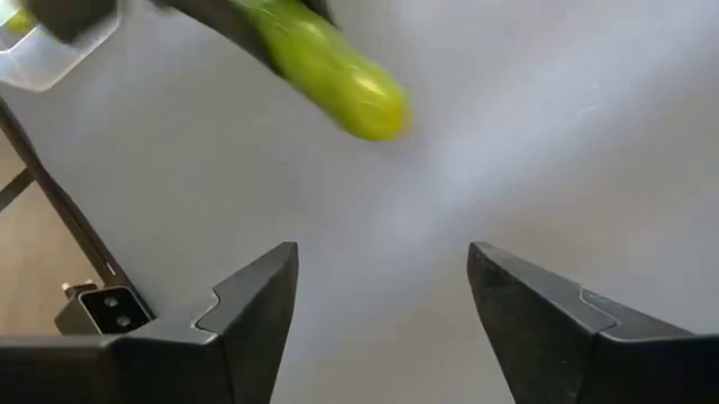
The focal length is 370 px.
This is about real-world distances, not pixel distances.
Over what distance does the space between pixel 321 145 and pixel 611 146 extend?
209mm

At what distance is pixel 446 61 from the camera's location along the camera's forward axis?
279 millimetres

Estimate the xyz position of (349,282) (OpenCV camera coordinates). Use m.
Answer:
(-0.008, 0.060, 0.274)

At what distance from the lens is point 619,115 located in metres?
0.248

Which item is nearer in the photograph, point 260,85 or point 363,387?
point 363,387

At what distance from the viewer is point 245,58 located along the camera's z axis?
324 millimetres

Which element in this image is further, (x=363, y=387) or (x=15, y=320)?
(x=15, y=320)

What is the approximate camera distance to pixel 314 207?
28.9 cm

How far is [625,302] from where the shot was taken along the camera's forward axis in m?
0.234

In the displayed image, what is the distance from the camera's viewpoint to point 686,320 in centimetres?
22.6

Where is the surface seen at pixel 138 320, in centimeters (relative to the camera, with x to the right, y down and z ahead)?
(-17.4, 9.2, 28.2)

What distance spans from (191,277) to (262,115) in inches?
6.03

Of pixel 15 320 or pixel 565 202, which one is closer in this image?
pixel 565 202

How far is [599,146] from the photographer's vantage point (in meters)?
0.248

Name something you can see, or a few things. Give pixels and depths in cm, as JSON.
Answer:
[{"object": "cucumber", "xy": [337, 73], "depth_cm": 19.2}]

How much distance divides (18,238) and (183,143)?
0.664ft

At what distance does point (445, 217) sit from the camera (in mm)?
264

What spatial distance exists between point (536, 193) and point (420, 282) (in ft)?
0.337
